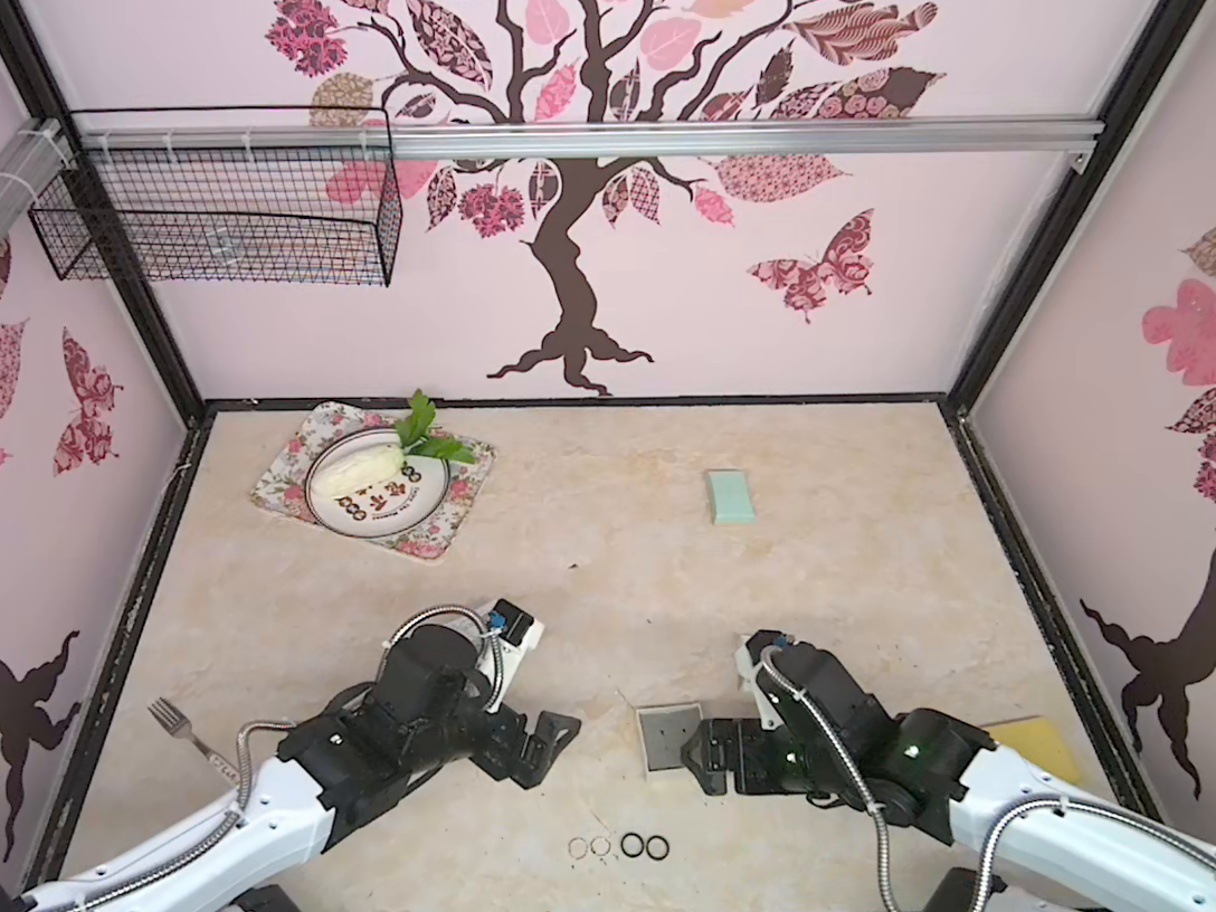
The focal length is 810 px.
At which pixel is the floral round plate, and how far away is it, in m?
(364, 484), 1.097 m
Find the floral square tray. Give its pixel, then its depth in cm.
(348, 469), 108.2 cm
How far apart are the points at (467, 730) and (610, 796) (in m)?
0.251
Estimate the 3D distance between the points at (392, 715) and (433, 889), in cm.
29.7
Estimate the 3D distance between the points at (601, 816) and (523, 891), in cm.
10.8
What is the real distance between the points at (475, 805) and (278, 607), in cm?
35.1
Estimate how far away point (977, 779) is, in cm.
55.7
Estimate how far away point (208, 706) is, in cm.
93.1
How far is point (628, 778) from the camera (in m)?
0.874
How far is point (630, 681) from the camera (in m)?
0.946
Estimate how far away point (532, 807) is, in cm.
85.4
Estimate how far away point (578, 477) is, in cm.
114.9
